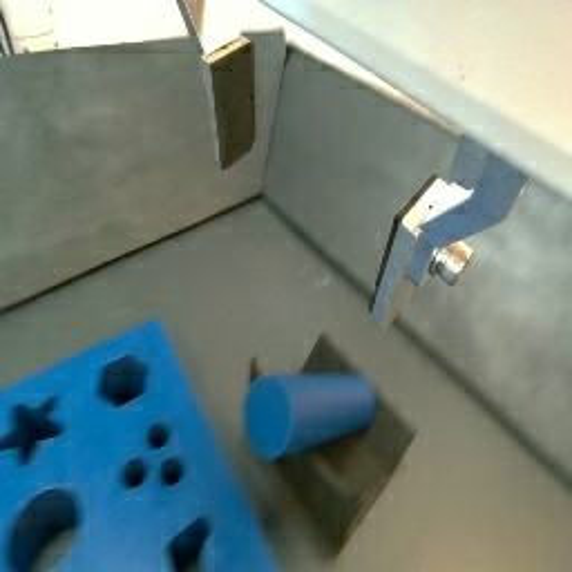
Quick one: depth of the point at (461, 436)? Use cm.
36.7 centimetres
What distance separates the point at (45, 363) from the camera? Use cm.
35.9 centimetres
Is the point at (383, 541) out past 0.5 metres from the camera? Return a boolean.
False
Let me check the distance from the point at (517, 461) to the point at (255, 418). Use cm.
29.8 centimetres
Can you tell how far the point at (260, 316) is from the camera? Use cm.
43.6 centimetres
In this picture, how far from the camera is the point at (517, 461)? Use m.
0.357 metres
